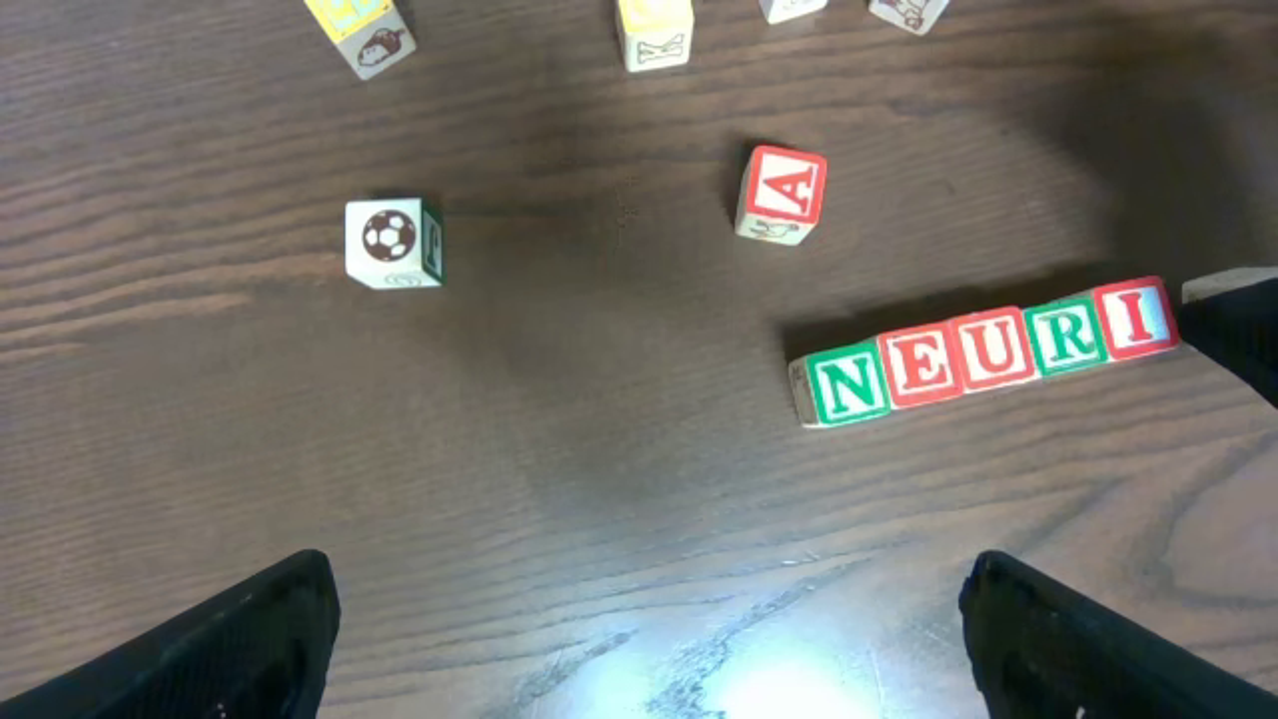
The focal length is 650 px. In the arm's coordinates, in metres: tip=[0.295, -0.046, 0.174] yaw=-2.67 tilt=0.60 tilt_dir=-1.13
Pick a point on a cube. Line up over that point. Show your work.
Cube: at (392, 226)
Going straight down, the gripper lands at: (631, 504)
Error right in the image: about -0.095 m
Error up in the image: about 0.109 m
Image right, in the arm's axes = (cos(yaw), sin(yaw)) = (cos(-2.67), sin(-2.67)) = (-0.891, -0.454)
Image up, in the arm's axes = (-sin(yaw), cos(yaw)) = (0.454, -0.891)
Move = error right * image right + error up * image up = -0.095 * (-0.891, -0.454) + 0.109 * (0.454, -0.891) = (0.134, -0.054) m
Goal = tip + move = (0.295, -0.046) + (0.134, -0.054) = (0.429, -0.100) m
Distance to move = sqrt(0.134^2 + (-0.054)^2) = 0.144 m
Lined up to begin with (within 0.02 m)? 0.144 >= 0.02, so no
